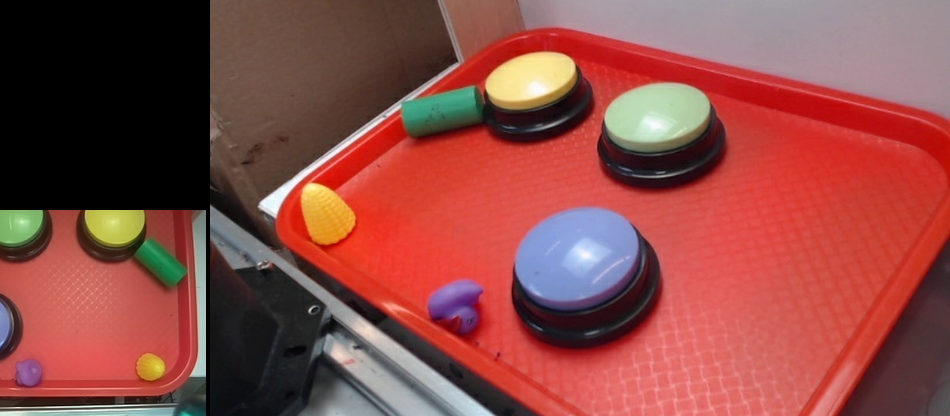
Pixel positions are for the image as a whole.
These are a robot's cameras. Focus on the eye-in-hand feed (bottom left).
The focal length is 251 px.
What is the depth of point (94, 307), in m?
0.309
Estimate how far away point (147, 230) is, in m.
0.318
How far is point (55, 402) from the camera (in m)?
0.301
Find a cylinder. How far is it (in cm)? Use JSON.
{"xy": [160, 262], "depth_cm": 28.7}
